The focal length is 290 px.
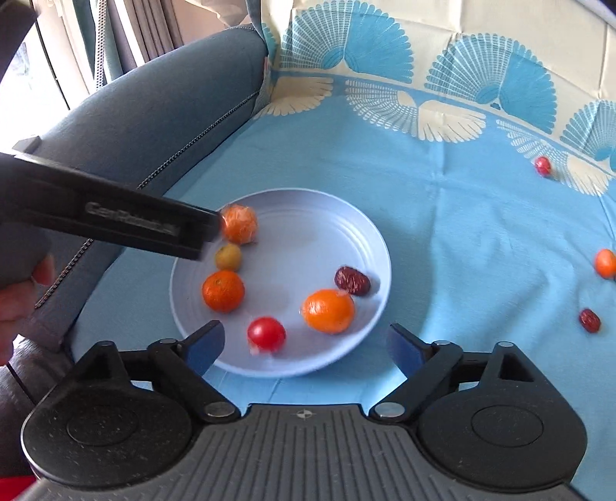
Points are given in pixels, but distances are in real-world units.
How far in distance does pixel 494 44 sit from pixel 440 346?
551 millimetres

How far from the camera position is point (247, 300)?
0.251 metres

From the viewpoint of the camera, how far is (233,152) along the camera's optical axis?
39.6cm

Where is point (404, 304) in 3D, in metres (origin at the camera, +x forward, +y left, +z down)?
(0.239, -0.086, 0.040)

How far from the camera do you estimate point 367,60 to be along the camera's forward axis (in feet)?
1.455

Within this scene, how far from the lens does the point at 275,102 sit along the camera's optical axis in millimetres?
511

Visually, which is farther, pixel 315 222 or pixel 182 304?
pixel 315 222

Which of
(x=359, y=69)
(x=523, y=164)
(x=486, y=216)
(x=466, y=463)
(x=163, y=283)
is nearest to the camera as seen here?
(x=466, y=463)

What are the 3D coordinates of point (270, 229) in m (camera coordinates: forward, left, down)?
(0.295, 0.037, -0.030)

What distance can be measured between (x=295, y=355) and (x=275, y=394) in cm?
3.5

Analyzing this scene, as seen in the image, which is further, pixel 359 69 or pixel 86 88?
pixel 86 88

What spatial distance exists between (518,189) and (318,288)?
12.44 inches

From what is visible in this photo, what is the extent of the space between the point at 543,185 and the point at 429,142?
19.5 centimetres

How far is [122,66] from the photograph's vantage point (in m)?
0.593

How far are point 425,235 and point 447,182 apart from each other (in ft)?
0.331

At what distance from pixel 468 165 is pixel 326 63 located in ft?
1.106

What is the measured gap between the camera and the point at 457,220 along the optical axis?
0.293m

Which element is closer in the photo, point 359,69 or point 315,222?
point 315,222

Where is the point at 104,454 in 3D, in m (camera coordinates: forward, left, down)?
(0.035, 0.038, 0.037)

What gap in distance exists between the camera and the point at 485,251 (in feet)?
0.864

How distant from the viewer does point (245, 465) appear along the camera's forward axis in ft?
0.134

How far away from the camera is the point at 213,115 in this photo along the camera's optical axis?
409 millimetres

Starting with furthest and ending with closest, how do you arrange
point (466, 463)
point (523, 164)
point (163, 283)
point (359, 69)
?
point (359, 69) > point (523, 164) > point (163, 283) > point (466, 463)
